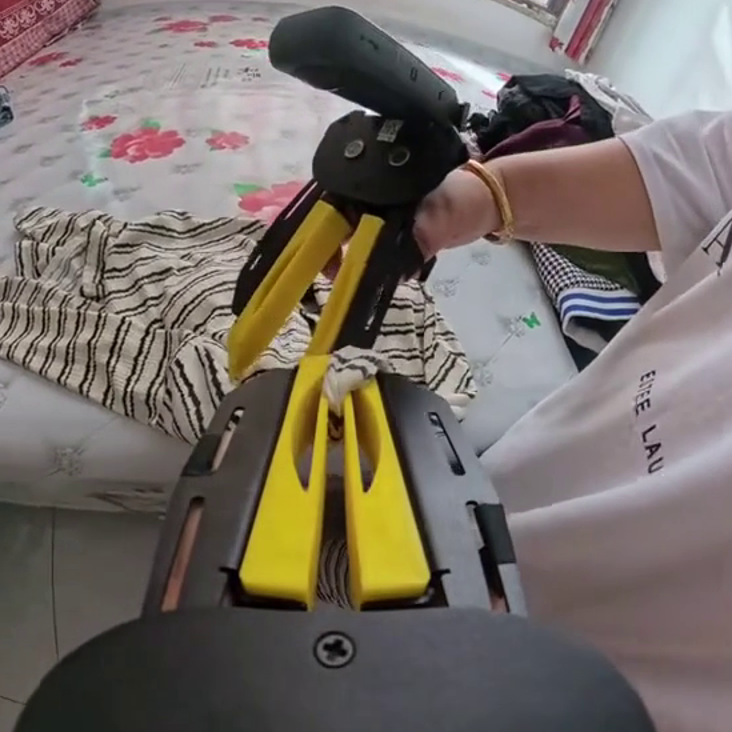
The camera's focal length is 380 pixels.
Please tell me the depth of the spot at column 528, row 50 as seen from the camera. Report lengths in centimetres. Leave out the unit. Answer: 154.4
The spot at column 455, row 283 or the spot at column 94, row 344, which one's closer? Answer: spot at column 94, row 344
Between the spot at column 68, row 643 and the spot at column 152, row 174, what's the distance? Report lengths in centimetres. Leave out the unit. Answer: 119.4
